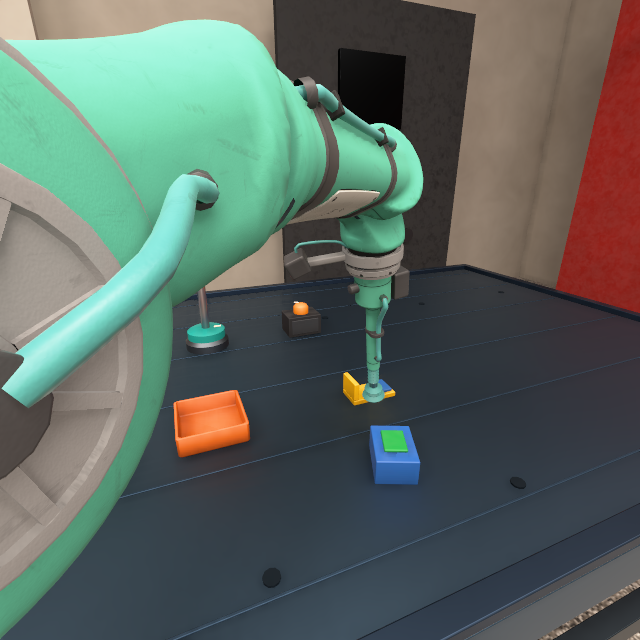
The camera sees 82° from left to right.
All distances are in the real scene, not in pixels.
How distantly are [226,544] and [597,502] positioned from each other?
1.563 feet

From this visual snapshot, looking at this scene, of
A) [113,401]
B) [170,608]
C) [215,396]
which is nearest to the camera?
[113,401]

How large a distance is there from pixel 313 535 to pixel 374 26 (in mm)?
3320

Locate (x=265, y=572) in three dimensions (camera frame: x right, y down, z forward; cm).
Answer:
(-5.8, 27.0, 39.6)

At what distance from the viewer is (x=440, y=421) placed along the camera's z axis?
64.8 cm

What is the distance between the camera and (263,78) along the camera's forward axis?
4.89 inches

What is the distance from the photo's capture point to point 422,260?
11.653 ft

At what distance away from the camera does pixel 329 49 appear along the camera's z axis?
8.670ft

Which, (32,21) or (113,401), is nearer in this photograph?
(113,401)

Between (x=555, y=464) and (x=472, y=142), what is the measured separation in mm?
4056

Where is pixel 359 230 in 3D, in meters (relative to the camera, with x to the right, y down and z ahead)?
(0.041, -0.094, 0.387)

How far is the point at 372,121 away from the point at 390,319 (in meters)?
2.362

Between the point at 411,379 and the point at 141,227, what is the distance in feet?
2.495

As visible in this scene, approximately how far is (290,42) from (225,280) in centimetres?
186.6

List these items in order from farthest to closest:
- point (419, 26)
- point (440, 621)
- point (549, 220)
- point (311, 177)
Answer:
point (549, 220) → point (419, 26) → point (440, 621) → point (311, 177)

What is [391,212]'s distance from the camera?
1.176 ft

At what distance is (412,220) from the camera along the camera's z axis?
3.364 meters

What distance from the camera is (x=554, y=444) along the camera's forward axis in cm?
59.1

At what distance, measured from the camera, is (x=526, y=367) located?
2.723 ft

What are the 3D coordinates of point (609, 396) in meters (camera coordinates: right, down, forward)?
(0.562, 0.149, 0.719)

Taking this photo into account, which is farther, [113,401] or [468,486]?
[468,486]

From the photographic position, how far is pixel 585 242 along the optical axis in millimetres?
3208

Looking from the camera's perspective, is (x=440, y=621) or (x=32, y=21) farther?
(x=32, y=21)
